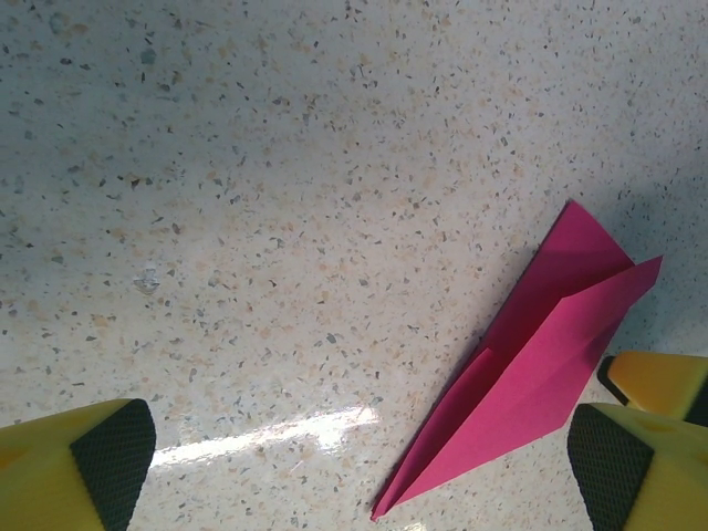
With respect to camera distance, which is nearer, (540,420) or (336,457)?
(336,457)

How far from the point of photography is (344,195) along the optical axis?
6.73 inches

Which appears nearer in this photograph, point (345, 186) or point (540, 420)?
point (345, 186)

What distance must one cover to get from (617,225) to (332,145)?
0.189 m

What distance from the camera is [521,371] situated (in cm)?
20.5

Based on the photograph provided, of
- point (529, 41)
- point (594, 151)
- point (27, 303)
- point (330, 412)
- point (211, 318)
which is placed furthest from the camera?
point (594, 151)

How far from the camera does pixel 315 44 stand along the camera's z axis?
0.158m

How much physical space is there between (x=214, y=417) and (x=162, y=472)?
0.025m

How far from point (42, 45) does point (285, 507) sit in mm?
182

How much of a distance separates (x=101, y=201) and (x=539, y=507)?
0.279m

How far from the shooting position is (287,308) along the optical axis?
166mm

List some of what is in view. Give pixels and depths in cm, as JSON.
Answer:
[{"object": "plane", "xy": [531, 377], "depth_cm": 21.3}]

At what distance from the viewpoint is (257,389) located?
0.165 metres

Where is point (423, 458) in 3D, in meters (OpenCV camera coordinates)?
(0.033, 0.091, 0.202)

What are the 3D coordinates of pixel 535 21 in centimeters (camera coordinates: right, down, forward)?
(8.8, -11.7, 20.5)

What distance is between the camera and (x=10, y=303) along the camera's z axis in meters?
0.126

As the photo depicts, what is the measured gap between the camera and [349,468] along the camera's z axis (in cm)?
18.9

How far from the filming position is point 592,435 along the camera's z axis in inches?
3.33
